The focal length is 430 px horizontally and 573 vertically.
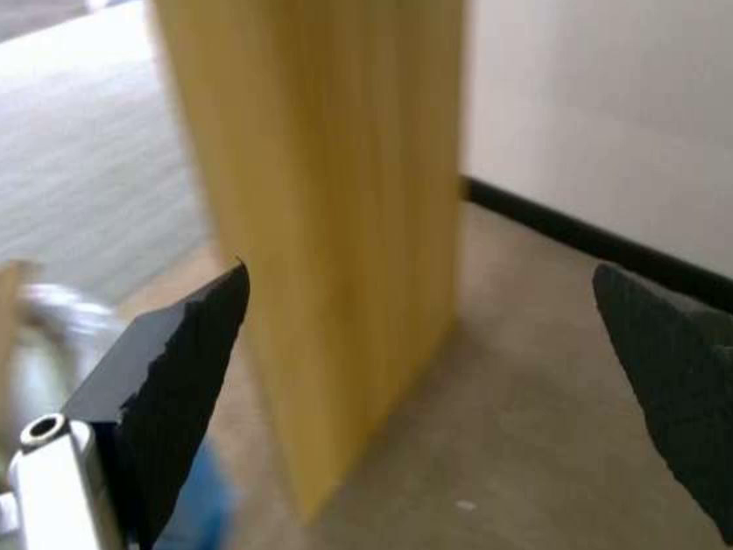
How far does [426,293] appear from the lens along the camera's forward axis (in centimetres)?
65.5

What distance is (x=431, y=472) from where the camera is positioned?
0.598 m

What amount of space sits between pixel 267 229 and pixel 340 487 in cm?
34.6

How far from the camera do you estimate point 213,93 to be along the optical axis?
0.304 meters

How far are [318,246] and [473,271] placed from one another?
49.2 centimetres

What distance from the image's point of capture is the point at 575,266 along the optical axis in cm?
82.3

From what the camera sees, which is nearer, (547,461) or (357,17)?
(357,17)

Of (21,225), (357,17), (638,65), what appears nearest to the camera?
(357,17)

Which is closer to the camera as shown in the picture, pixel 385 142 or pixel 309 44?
pixel 309 44

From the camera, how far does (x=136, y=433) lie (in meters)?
0.076

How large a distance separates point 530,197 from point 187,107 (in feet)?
2.498

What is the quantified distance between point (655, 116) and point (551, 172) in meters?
0.199

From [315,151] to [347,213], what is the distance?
0.074 meters

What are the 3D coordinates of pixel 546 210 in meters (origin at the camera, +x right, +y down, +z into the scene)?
(0.381, -0.101, 0.869)

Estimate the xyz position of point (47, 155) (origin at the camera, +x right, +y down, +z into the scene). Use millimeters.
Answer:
(-1009, -285, 1388)

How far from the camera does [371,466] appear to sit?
0.615 metres

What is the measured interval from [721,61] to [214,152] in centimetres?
71.0

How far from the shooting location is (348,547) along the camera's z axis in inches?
21.64

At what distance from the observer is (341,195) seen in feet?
1.440

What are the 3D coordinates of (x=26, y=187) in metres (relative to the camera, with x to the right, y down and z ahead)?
(-0.981, -0.189, 1.269)

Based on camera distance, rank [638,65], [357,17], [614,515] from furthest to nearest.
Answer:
[638,65]
[614,515]
[357,17]

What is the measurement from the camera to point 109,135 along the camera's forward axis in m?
1.446

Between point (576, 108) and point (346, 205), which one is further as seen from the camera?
point (576, 108)
